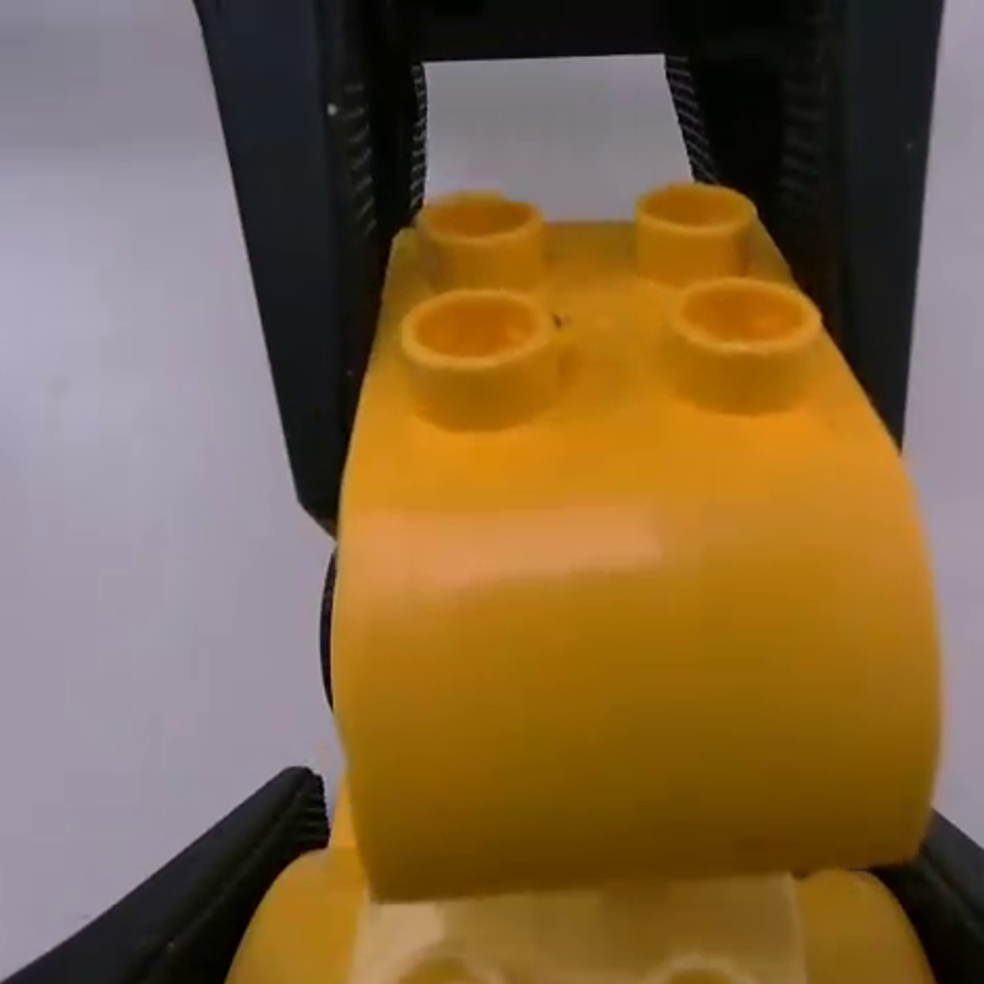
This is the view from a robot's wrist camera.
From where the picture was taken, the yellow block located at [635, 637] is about two inches away.
